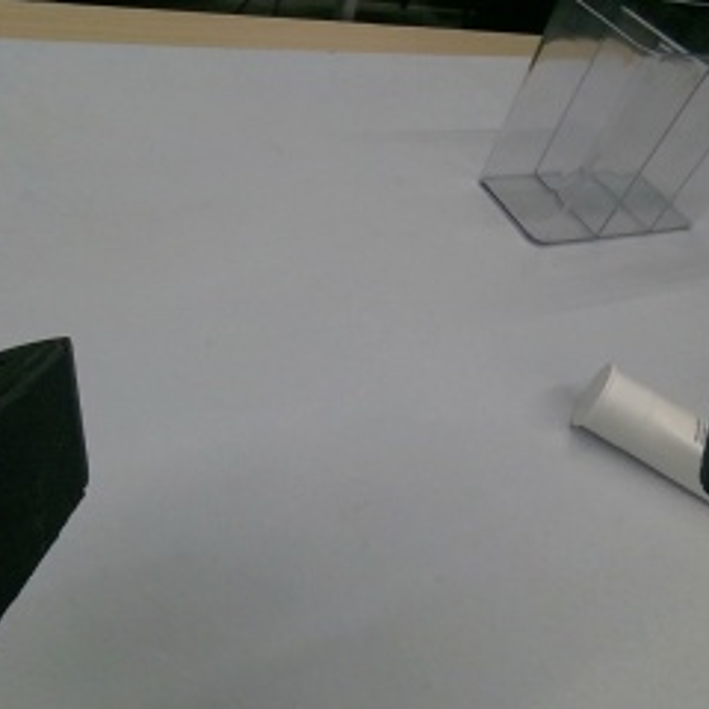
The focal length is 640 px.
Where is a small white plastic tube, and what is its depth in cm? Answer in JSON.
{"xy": [624, 412], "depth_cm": 23.2}
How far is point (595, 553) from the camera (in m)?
0.21
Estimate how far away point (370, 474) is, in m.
0.21
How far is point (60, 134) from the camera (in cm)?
29.2
